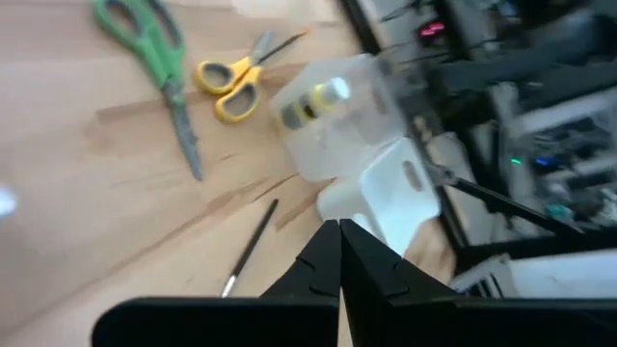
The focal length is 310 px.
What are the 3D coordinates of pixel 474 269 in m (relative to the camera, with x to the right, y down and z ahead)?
(0.353, 0.200, 0.671)

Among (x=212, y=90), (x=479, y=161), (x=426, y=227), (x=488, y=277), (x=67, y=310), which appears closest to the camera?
(x=67, y=310)

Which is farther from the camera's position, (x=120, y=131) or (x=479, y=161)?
(x=479, y=161)

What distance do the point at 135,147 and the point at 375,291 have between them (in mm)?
268

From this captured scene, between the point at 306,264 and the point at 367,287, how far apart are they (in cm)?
1.5

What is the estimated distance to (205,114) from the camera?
13.12 inches

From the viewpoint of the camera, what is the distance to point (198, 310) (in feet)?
0.115

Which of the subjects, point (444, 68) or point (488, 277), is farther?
point (488, 277)

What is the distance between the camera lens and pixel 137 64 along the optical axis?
11.51 inches

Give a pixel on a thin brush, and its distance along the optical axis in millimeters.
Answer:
(251, 246), 325 millimeters

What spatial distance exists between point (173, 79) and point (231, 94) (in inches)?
2.60

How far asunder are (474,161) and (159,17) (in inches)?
36.09

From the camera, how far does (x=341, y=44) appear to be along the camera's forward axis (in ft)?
2.023

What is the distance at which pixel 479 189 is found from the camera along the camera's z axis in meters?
0.652

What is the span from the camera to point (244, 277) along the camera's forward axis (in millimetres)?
310

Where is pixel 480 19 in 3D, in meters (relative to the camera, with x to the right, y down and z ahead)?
(0.528, -0.491, 0.966)

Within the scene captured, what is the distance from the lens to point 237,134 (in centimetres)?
35.7

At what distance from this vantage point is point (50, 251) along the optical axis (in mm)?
209
